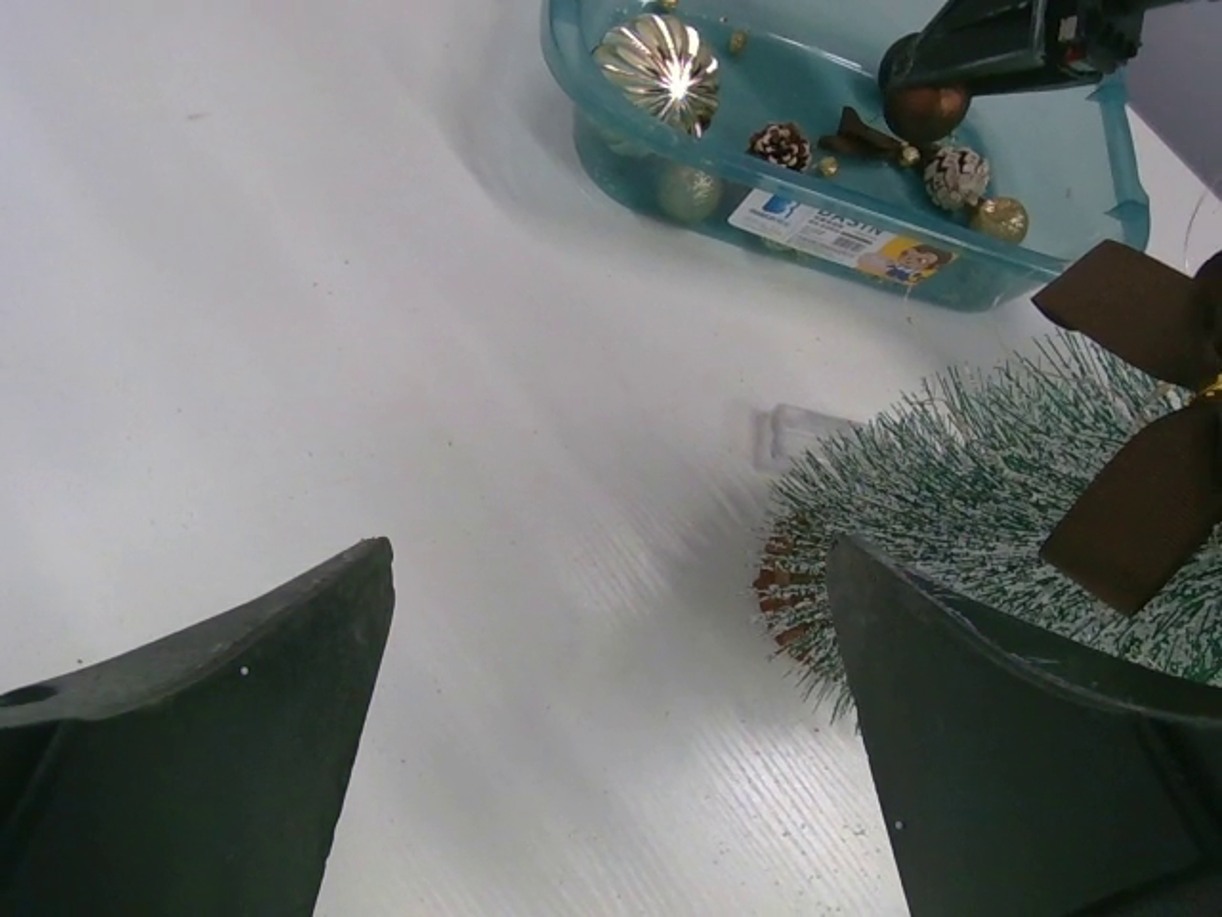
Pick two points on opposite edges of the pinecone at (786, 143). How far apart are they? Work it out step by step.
Physical size ≈ 3.6 cm
Edge pixels: (754, 133), (811, 152)
Size in the image = √((811 − 754)² + (152 − 133)²) = 60 px
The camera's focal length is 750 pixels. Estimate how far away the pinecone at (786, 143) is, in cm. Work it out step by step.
Distance from the camera = focal length × physical size / size in the image = 750 × 3.6 / 60 = 45.0 cm
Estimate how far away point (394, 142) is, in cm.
41.2
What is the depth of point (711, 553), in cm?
37.6
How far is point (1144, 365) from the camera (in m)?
0.15
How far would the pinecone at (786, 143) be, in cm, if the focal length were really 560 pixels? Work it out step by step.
Distance from the camera = focal length × physical size / size in the image = 560 × 3.6 / 60 = 33.6 cm
